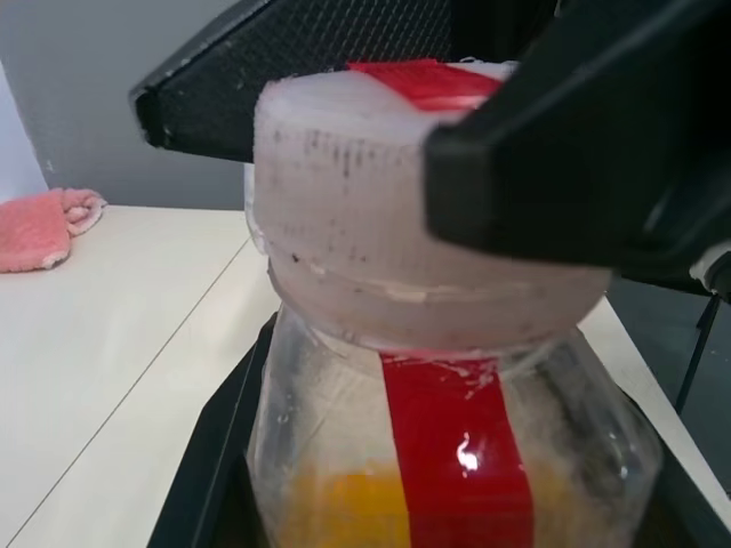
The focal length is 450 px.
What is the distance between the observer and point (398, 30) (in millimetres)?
78

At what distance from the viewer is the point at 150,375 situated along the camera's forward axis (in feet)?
1.158

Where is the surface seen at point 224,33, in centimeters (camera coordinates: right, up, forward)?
(-1.9, 3.3, 6.0)

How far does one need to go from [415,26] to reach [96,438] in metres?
0.328

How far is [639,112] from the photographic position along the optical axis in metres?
0.039

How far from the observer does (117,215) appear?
24.94 inches

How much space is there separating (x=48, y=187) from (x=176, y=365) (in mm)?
578

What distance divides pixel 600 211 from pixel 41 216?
0.686 m

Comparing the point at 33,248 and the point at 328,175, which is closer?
the point at 328,175

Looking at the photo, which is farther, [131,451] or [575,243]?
[131,451]

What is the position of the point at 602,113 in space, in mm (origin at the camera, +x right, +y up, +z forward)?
(20, 14, 37)

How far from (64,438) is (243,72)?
13.03 inches

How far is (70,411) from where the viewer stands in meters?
0.319

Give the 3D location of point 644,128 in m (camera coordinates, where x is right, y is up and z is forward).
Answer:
(0.024, 0.013, 0.040)

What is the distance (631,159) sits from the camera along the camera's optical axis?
4.0 centimetres

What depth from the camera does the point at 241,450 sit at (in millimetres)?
61

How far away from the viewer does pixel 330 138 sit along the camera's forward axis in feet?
0.176

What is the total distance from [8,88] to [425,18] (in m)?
0.819

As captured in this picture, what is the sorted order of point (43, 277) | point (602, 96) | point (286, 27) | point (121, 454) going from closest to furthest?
1. point (602, 96)
2. point (286, 27)
3. point (121, 454)
4. point (43, 277)

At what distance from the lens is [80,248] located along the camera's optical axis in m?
0.544

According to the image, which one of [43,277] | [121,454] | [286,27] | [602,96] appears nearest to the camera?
[602,96]

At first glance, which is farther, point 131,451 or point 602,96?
point 131,451
